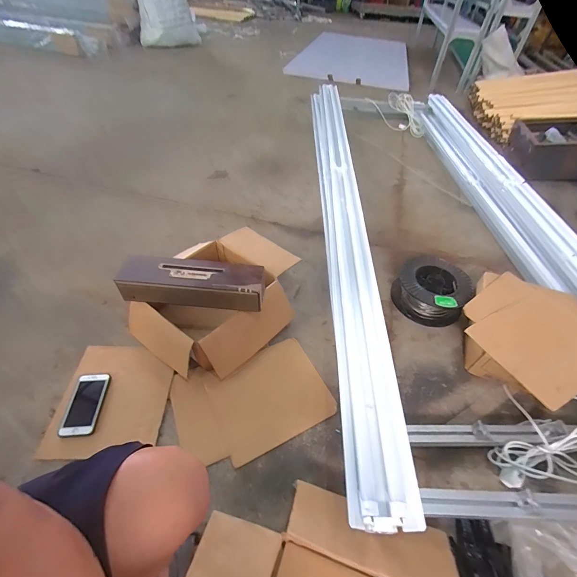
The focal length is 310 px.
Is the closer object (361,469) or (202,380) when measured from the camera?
(361,469)

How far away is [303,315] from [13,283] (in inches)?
44.02

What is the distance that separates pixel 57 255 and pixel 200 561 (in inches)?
59.32

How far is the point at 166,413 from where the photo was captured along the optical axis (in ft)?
2.605

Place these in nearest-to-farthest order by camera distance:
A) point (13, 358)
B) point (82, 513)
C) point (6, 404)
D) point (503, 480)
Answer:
1. point (82, 513)
2. point (503, 480)
3. point (6, 404)
4. point (13, 358)

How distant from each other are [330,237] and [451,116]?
195.6 centimetres

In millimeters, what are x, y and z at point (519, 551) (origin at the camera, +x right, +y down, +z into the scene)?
(438, 497, 570)

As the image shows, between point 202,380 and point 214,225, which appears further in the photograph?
point 214,225

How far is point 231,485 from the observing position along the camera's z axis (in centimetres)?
69.5

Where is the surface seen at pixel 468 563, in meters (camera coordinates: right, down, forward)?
(0.352, 0.535, 0.590)

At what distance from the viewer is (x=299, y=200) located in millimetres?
1394

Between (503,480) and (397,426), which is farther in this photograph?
(503,480)

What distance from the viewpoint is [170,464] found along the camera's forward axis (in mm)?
337

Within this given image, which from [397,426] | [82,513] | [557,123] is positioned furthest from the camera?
[557,123]

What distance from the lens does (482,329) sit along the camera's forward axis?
0.862m

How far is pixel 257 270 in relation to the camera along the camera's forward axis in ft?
2.714

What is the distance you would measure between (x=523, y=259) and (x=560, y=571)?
101.1 centimetres

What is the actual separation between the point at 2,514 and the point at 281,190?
133.8 cm

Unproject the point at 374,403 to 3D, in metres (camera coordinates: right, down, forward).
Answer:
(0.181, 0.240, 0.639)

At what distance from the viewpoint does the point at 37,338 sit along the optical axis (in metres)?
0.994

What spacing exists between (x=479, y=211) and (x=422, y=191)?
29.3cm

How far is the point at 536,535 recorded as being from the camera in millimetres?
573

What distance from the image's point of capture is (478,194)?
1493 millimetres
